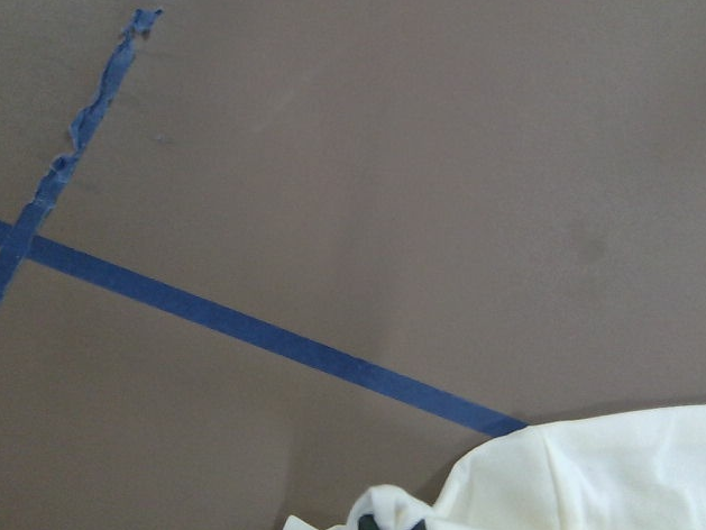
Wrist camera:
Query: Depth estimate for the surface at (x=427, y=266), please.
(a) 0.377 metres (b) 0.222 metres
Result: b
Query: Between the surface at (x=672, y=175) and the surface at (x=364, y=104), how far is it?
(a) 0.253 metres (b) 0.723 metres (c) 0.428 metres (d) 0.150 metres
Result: d
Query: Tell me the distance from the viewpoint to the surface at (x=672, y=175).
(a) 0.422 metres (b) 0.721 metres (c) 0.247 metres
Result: c
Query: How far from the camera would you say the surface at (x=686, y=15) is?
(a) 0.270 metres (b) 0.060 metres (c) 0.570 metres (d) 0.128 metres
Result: a
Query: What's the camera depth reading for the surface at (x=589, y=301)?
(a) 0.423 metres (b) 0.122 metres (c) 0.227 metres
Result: c
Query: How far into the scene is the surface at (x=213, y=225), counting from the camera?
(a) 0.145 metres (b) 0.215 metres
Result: b
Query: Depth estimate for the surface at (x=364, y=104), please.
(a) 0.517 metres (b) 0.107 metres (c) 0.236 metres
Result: c
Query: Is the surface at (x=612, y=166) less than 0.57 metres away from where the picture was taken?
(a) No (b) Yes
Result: b
